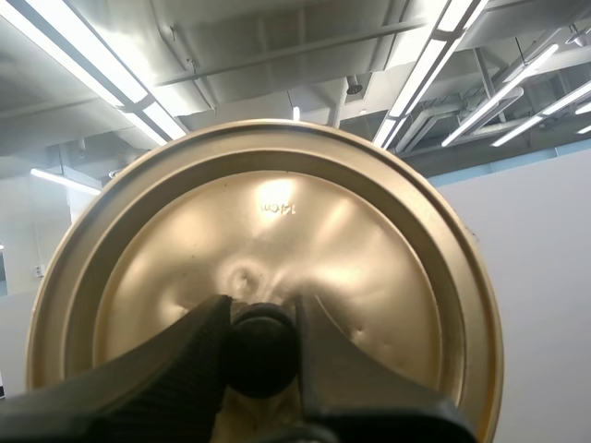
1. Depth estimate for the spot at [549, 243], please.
I'd say 57.6 cm.
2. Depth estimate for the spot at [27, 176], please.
I'd say 370.1 cm.
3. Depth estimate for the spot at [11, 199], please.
I'd say 368.4 cm.
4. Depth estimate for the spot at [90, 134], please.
I'd say 275.6 cm.
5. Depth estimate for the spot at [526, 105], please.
I'd say 464.9 cm.
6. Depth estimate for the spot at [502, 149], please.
I'd say 526.2 cm.
